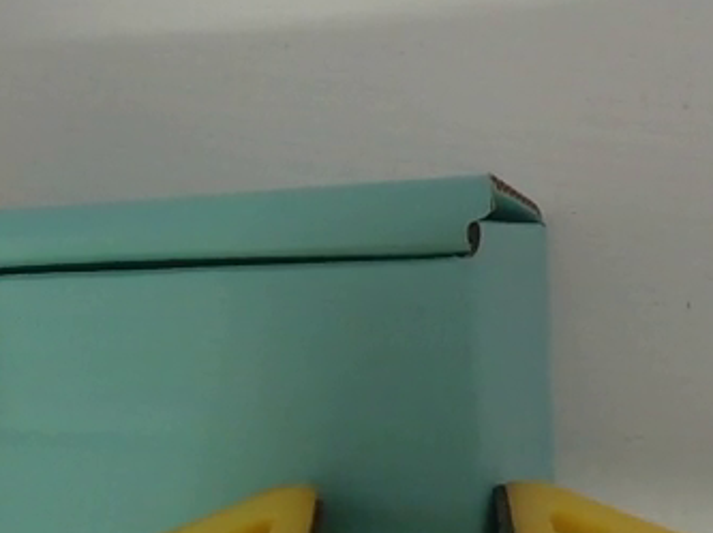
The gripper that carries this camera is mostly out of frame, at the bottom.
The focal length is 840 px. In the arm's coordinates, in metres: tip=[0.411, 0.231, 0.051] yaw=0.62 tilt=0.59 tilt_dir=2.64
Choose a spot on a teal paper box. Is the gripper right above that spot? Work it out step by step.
Teal paper box: at (135, 364)
Going straight down, the gripper lands at: (413, 530)
Error right in the image ≈ -0.032 m
Error up in the image ≈ 0.018 m
Image right, in the arm's axes = (cos(yaw), sin(yaw)) = (cos(0.62), sin(0.62)) = (0.814, 0.581)
Image up, in the arm's axes = (-sin(yaw), cos(yaw)) = (-0.581, 0.814)
Move = error right × image right + error up × image up = -0.032 × (0.814, 0.581) + 0.018 × (-0.581, 0.814) = (-0.037, -0.004) m
Target = tip + move = (0.411, 0.231) + (-0.037, -0.004) = (0.374, 0.227) m
Length of the move = √((-0.037)² + (-0.004)²) = 0.037 m
Lined up (within 0.02 m)? 0.037 ≥ 0.02, so no
